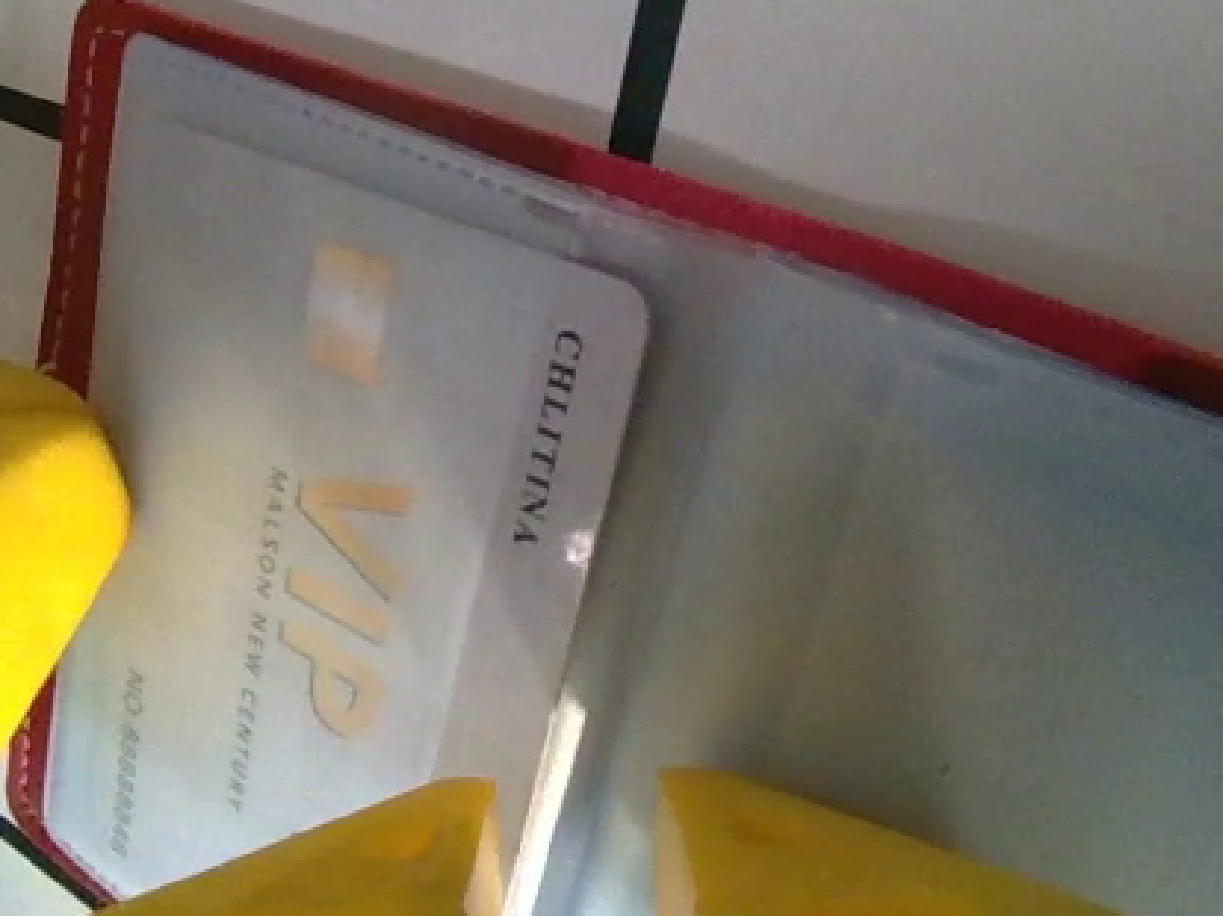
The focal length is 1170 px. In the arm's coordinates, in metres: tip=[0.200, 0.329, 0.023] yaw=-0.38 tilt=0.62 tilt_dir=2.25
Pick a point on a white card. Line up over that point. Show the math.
White card: pixel (361, 400)
Where the gripper would land: (599, 814)
Offset right in the image ≈ -0.023 m
Offset up in the image ≈ 0.034 m
Image right, in the arm's axes = (cos(yaw), sin(yaw)) = (cos(-0.38), sin(-0.38)) = (0.929, -0.371)
Image up, in the arm's axes = (-sin(yaw), cos(yaw)) = (0.371, 0.929)
Move = offset right * image right + offset up * image up = -0.023 * (0.929, -0.371) + 0.034 * (0.371, 0.929) = (-0.009, 0.040) m
Target = tip + move = (0.200, 0.329) + (-0.009, 0.040) = (0.191, 0.369) m
Length of the move = sqrt((-0.009)^2 + 0.040^2) = 0.041 m
Already lined up (within 0.02 m)? 0.041 >= 0.02, so no
